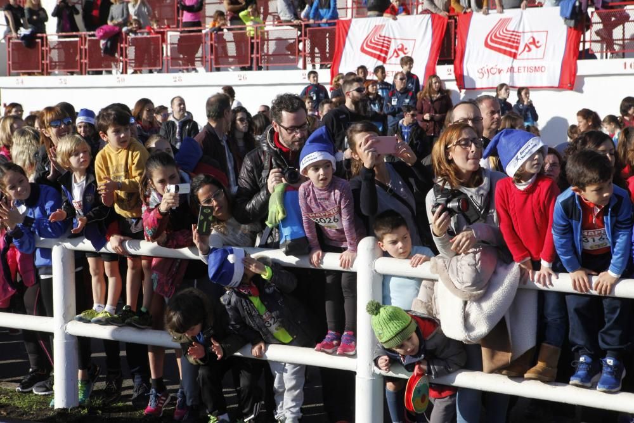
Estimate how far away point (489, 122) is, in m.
12.117
